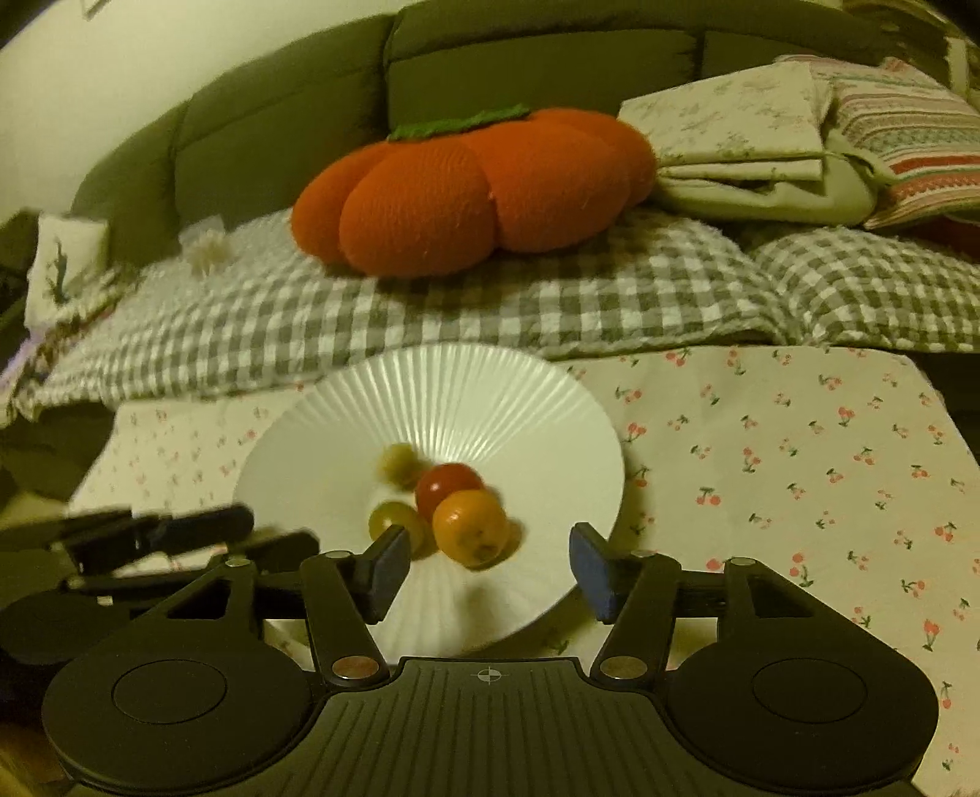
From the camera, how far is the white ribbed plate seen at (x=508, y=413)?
11 inches
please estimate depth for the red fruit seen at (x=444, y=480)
9 inches
